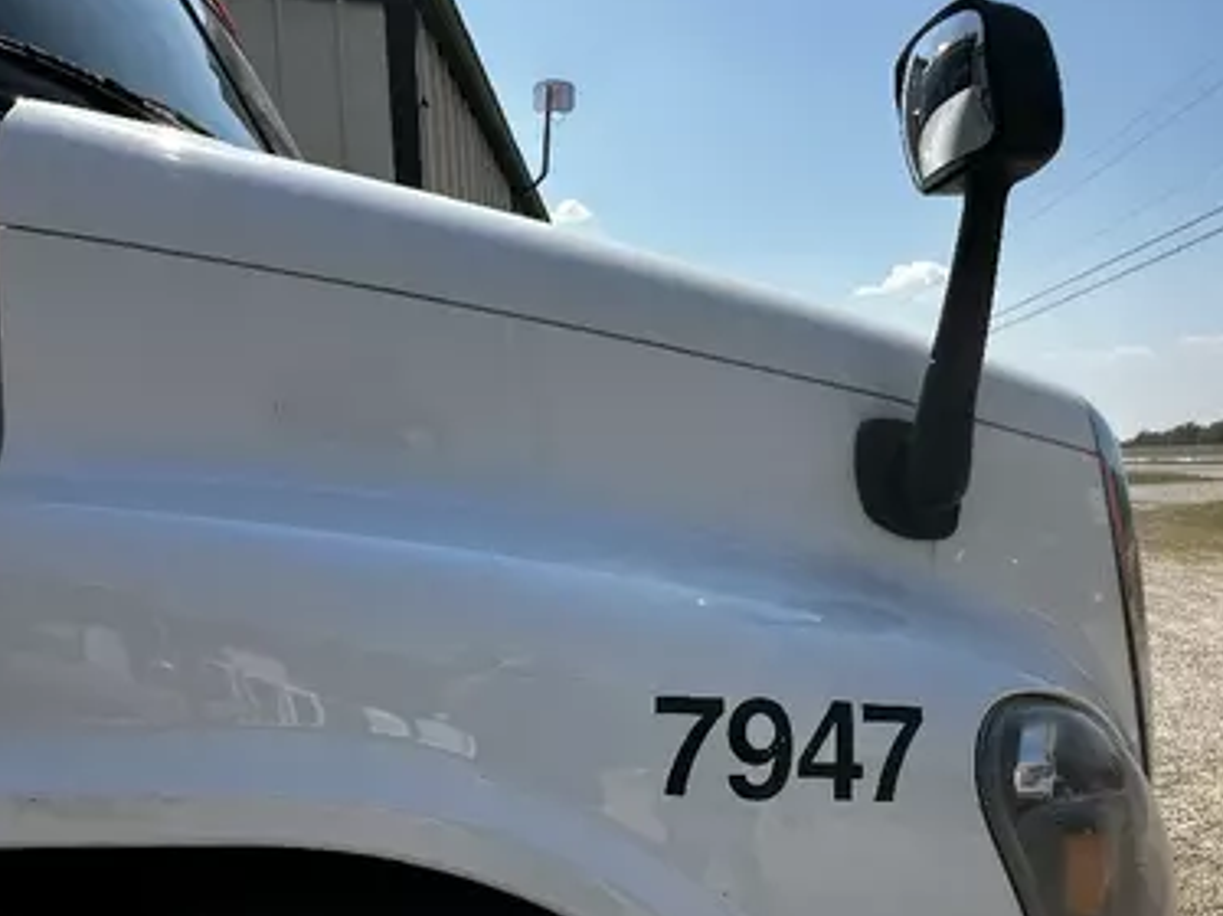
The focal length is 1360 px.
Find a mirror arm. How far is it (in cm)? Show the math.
Position in the image: (946, 394)
Edges: (900, 534), (999, 175)
Size in the image = √((999 - 900)² + (534 - 175)²) = 372 px
Actual size ≈ 46.9 cm
Depth = focal length × actual size / size in the image = 1360 × 46.9 / 372 = 171.5 cm
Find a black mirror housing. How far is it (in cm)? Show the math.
Position in the image: (979, 158)
Edges: (913, 538), (992, 1)
Size in the image = √((992 - 913)² + (538 - 1)²) = 543 px
Actual size ≈ 66.4 cm
Depth = focal length × actual size / size in the image = 1360 × 66.4 / 543 = 166.3 cm
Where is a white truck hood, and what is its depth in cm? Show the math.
Position in the image: (456, 260)
Edges: (4, 152), (1084, 407)
Size in the image = √((1084 - 4)² + (407 - 152)²) = 1110 px
Actual size ≈ 131.8 cm
Depth = focal length × actual size / size in the image = 1360 × 131.8 / 1110 = 161.5 cm
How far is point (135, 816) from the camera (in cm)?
144.6
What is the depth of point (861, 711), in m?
1.589
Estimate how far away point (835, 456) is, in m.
1.758
